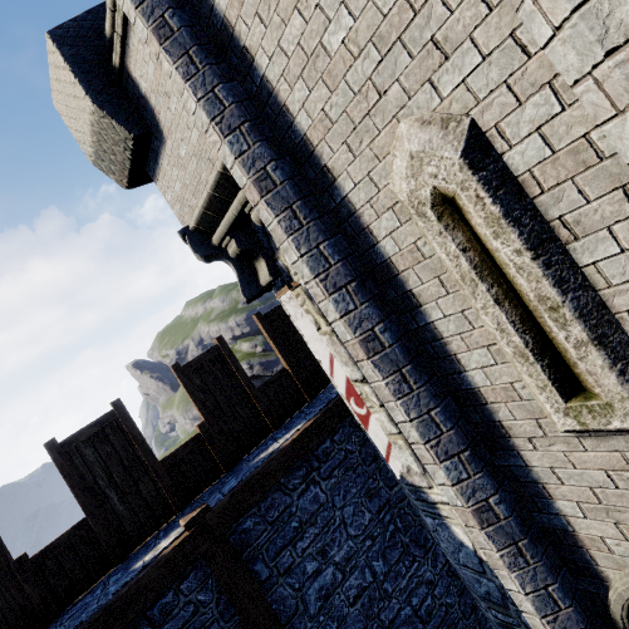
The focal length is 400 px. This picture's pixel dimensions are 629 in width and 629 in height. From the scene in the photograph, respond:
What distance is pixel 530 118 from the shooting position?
8.29ft

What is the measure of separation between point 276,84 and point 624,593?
5639 millimetres

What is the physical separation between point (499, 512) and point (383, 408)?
1.70 m

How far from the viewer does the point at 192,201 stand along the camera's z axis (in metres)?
5.31

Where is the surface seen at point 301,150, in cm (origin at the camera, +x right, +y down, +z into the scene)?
(-14, -172, 404)

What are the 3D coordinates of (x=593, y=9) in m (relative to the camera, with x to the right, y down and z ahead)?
(1.20, -1.32, 1.69)

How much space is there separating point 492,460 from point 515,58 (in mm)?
3583

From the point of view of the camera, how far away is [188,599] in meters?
5.47

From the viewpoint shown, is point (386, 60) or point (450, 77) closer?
point (450, 77)

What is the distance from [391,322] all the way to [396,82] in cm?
216

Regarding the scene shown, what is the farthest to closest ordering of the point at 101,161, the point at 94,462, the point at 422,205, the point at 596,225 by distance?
the point at 94,462 > the point at 101,161 > the point at 422,205 > the point at 596,225

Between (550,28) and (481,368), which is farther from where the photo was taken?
(481,368)

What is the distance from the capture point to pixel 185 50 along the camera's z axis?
12.8ft

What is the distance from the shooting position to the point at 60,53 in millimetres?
4837

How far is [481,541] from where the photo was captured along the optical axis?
4.27 metres

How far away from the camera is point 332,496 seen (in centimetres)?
679

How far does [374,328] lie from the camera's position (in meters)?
4.03

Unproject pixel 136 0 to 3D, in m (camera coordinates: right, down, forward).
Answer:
(-1.89, -3.33, 3.91)

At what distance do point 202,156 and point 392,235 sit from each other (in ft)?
8.15

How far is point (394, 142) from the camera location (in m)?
3.25

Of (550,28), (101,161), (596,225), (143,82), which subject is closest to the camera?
(550,28)

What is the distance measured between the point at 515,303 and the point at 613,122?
149cm

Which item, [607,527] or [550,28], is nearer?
[550,28]
